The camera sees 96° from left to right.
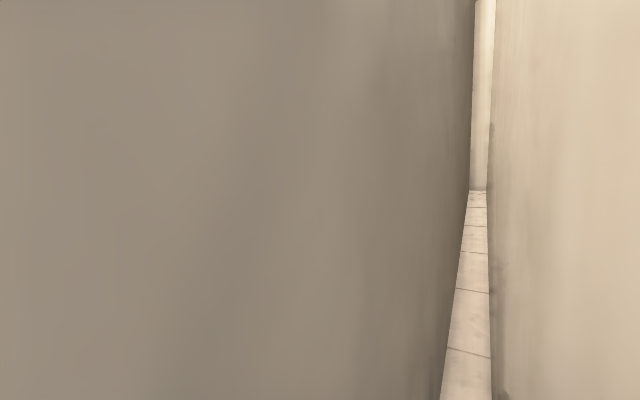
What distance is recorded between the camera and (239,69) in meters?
0.10

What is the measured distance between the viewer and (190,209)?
0.287 ft

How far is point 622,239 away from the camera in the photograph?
12.4 cm

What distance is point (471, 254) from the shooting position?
1555 mm

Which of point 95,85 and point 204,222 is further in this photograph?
point 204,222

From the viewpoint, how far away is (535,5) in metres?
0.37

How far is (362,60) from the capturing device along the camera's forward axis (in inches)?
8.10

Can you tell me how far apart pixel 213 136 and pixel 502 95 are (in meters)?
1.08

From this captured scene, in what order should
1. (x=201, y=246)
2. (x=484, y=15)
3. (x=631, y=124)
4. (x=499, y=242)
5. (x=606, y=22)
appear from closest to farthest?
(x=201, y=246) → (x=631, y=124) → (x=606, y=22) → (x=499, y=242) → (x=484, y=15)

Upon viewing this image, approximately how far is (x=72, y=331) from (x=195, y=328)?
0.110ft

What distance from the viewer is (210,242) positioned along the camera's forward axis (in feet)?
0.31

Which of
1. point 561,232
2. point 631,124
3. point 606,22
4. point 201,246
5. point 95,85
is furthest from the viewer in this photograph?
point 561,232

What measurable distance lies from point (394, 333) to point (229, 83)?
31.2 centimetres

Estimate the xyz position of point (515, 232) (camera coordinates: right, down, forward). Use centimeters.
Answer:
(31.4, 5.2, 46.8)

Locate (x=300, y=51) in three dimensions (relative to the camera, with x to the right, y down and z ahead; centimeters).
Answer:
(-0.9, -6.9, 13.6)

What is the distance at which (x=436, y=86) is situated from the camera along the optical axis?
1.754ft

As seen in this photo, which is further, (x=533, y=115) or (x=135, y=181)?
(x=533, y=115)

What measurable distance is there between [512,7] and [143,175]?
935mm

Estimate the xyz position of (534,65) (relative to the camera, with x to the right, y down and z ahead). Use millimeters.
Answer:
(265, -166, 360)

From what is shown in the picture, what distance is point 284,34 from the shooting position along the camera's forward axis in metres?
0.12

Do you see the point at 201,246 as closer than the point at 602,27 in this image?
Yes

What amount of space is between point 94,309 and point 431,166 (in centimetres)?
52.4

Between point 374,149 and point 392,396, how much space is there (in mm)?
278
